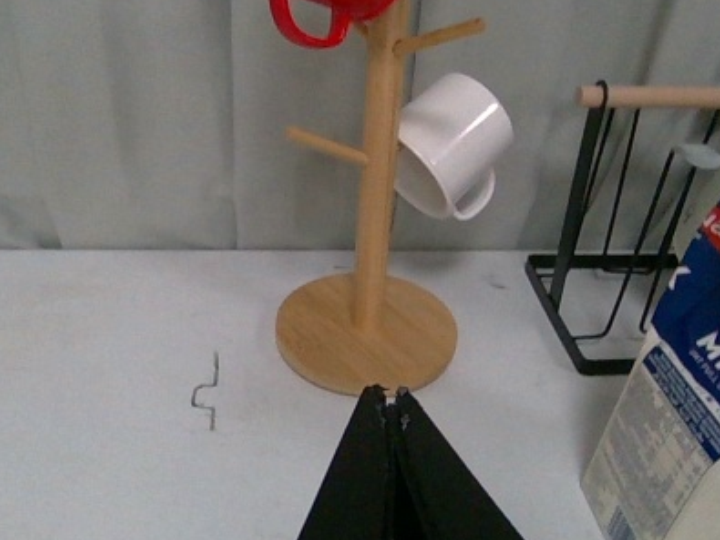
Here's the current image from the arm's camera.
The point at 24,72 nearer to the lens than the point at 454,256? Return a boolean. Answer: True
The point at 708,331 vs the point at 480,72, which is nearer the lens? Answer: point at 708,331
Work out how far the point at 489,435 is from the camera's viewpoint. Answer in centimetres. Digits only. Answer: 44.5
Depth reading at the point at 657,159 (centimetres)? Digits only. Answer: 54.8
